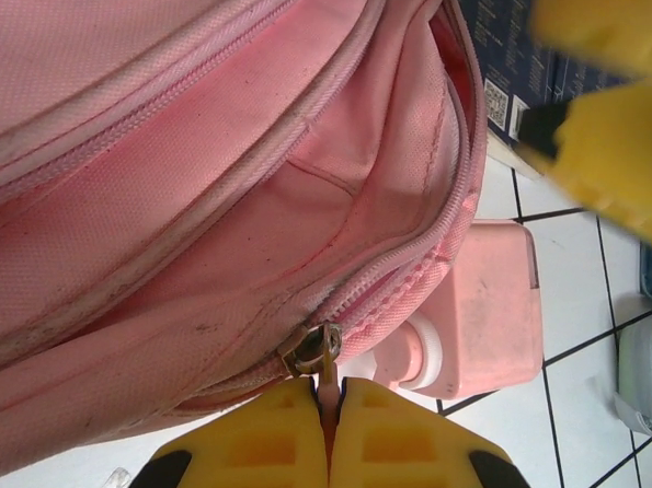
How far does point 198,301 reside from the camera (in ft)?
0.36

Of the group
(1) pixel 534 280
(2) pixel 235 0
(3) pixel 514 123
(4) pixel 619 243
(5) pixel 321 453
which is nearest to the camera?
(5) pixel 321 453

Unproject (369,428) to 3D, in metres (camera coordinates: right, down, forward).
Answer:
(0.007, 0.030, 0.071)

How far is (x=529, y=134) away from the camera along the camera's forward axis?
14.7cm

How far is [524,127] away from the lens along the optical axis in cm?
14.9

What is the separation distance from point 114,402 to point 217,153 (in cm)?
7.1

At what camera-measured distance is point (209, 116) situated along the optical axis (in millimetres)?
126

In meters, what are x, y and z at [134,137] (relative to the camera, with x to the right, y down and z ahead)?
(-0.052, -0.029, 0.117)

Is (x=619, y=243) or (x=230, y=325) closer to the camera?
(x=230, y=325)

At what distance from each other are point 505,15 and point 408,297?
0.805 ft

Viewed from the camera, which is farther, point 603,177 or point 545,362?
point 545,362

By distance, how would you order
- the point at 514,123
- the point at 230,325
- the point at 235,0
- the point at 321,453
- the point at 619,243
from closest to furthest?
the point at 321,453 < the point at 230,325 < the point at 235,0 < the point at 514,123 < the point at 619,243

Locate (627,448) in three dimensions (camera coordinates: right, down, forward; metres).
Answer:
(0.237, 0.161, 0.341)

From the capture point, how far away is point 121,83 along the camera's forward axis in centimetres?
11.0

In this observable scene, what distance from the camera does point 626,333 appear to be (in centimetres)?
34.2

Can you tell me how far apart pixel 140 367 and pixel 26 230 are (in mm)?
46

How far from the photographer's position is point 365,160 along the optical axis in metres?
0.14

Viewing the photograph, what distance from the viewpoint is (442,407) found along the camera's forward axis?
24.2 centimetres

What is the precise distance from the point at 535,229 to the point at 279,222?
23.3cm

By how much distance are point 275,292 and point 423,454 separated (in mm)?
53

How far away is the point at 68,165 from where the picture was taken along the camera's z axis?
0.11 meters

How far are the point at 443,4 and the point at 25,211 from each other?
0.497 ft

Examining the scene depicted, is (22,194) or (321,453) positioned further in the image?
(22,194)
